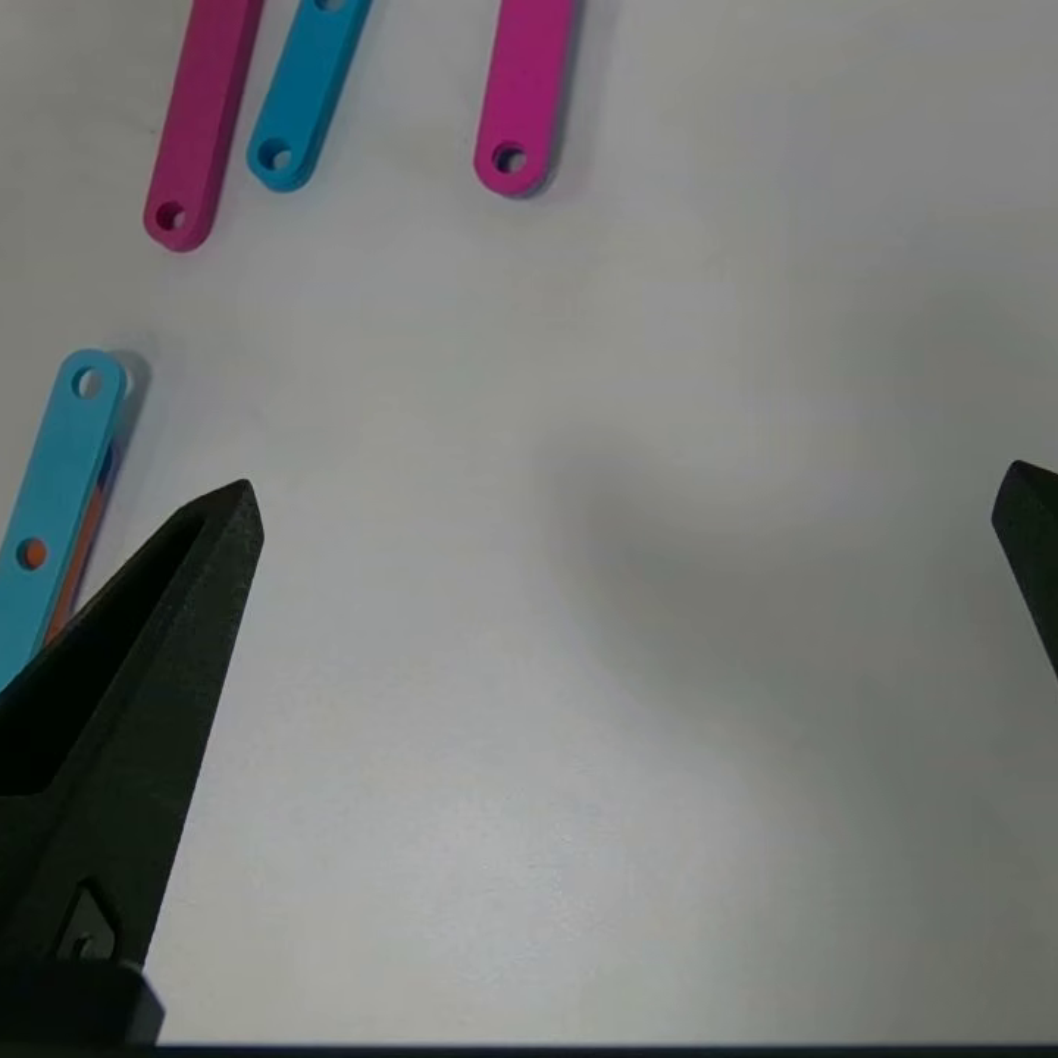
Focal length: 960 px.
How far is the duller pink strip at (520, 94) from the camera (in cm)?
26.5
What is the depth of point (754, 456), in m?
0.25
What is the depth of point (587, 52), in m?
0.27
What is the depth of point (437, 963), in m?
0.24
